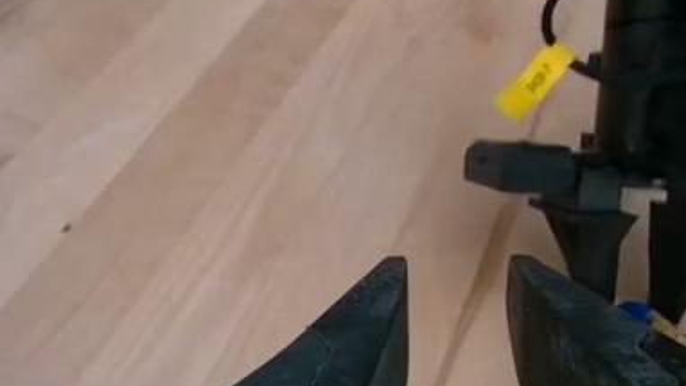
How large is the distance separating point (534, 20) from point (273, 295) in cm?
27.0

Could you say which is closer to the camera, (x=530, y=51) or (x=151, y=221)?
(x=151, y=221)

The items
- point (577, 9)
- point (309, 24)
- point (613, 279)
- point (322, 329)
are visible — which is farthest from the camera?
point (577, 9)

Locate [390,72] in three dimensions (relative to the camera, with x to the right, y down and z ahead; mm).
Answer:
(31, -75, 363)

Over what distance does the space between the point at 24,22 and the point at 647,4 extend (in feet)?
1.08

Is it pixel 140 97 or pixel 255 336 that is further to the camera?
pixel 140 97

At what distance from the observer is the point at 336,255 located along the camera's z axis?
298 mm

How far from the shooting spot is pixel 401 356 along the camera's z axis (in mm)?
91

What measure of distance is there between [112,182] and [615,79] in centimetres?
24.8

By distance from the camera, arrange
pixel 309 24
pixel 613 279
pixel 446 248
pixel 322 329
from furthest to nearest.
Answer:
1. pixel 309 24
2. pixel 446 248
3. pixel 613 279
4. pixel 322 329

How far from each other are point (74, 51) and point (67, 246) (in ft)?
0.40

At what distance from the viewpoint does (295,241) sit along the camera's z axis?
0.983 ft

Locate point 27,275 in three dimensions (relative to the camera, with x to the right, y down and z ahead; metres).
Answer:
(-0.141, 0.037, 0.278)

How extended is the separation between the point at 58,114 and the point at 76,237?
2.91 inches

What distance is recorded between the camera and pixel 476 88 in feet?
1.20

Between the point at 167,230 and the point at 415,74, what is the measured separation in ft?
0.57

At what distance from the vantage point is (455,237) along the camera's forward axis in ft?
1.02

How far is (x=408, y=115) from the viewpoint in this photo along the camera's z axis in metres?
0.35

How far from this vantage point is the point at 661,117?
0.24 m

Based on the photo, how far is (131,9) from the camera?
1.191 ft

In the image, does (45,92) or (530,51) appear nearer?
(45,92)

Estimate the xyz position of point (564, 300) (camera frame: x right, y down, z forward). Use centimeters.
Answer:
(3.2, 1.5, 8.0)

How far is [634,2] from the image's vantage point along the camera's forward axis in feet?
0.78
